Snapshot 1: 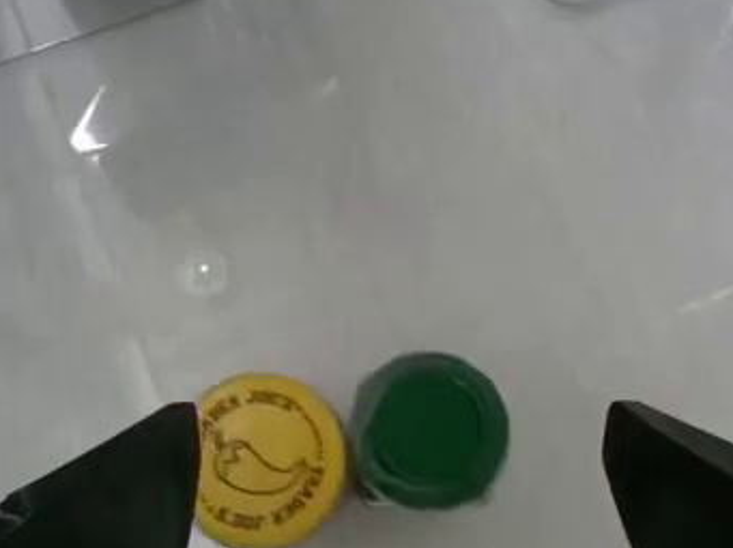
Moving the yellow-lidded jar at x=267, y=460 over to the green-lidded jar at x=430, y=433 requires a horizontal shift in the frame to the right.
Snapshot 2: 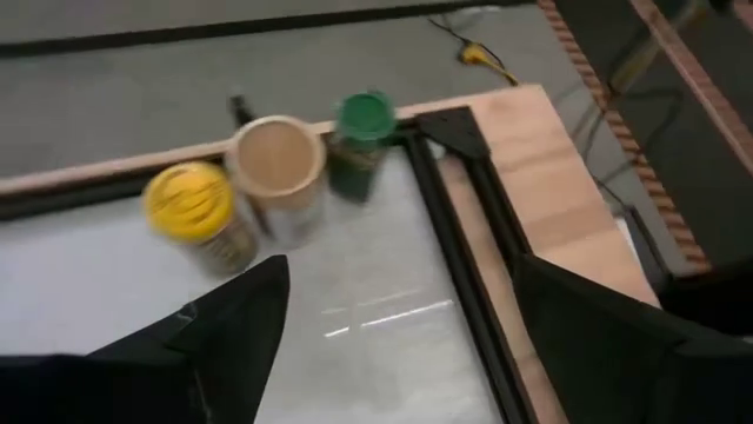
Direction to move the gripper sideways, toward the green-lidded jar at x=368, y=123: left.
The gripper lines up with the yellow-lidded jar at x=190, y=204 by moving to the left.
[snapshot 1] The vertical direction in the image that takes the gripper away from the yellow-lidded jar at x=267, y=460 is up.
